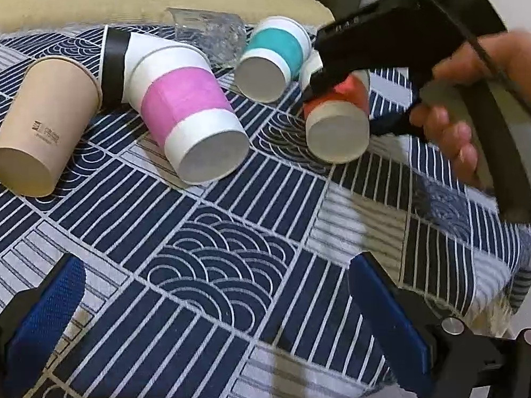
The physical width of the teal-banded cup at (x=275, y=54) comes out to 6 cm.
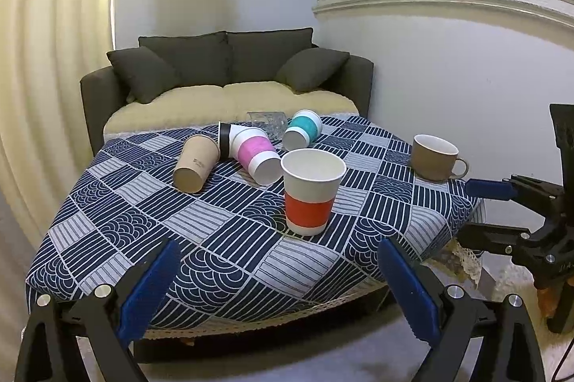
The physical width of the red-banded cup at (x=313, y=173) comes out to 6 cm.
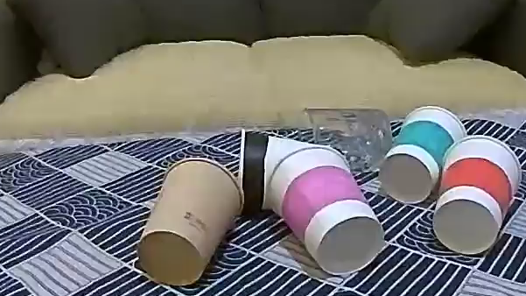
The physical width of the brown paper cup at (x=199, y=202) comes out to 6 cm.
